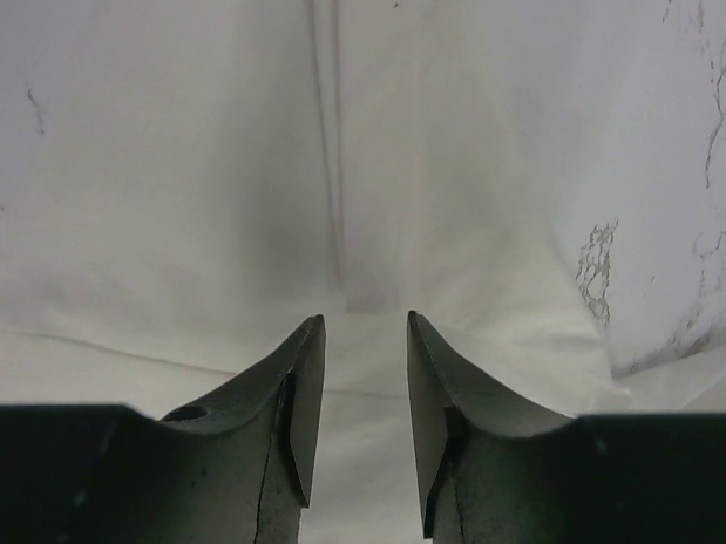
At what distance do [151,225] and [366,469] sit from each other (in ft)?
0.43

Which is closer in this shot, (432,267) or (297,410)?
(297,410)

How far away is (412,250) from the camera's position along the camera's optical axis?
168mm

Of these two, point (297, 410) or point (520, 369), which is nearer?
point (297, 410)

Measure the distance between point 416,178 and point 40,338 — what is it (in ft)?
0.44

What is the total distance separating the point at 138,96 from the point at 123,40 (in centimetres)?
1.5

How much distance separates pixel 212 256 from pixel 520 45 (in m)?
0.12

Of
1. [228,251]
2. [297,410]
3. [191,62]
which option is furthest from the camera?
[228,251]

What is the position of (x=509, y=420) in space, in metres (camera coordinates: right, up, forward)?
(0.022, -0.022, 0.069)

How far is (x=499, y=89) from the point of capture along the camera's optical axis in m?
0.16

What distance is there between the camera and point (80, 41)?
125mm

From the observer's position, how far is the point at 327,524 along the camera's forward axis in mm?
201

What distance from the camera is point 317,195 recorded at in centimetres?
15.4

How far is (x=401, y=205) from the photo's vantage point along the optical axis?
16.2cm

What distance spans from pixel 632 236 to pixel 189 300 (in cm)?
17.7

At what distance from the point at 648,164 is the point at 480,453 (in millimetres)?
176

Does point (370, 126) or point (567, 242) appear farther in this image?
point (567, 242)

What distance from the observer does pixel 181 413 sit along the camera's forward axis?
0.07 metres

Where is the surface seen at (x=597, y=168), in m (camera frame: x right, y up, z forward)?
(0.091, 0.040, 0.175)

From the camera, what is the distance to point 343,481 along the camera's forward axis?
19.6 cm

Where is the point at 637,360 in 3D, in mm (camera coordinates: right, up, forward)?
(130, -42, 214)

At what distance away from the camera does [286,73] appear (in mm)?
139

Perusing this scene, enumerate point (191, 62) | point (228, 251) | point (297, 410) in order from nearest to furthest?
point (297, 410) → point (191, 62) → point (228, 251)
